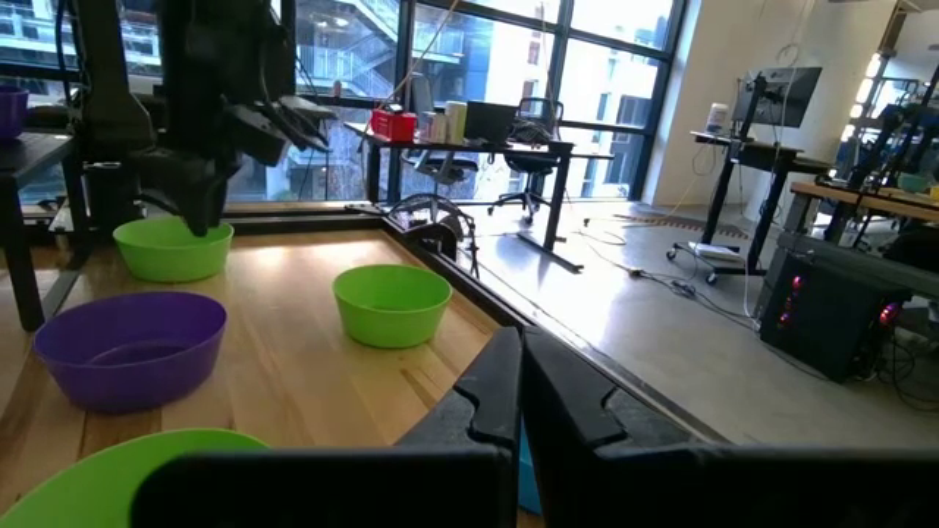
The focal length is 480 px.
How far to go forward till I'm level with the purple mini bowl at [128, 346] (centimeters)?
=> 24.4
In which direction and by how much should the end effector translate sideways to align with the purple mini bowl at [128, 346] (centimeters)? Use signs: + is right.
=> -30.1
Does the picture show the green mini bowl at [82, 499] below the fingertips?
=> Yes.
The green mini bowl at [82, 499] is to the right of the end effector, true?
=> No.
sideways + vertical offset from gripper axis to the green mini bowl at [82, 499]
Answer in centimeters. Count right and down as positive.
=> -20.1, 12.9
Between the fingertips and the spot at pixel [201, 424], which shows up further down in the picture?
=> The spot at pixel [201, 424].
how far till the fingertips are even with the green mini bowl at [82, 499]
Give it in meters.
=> 0.076
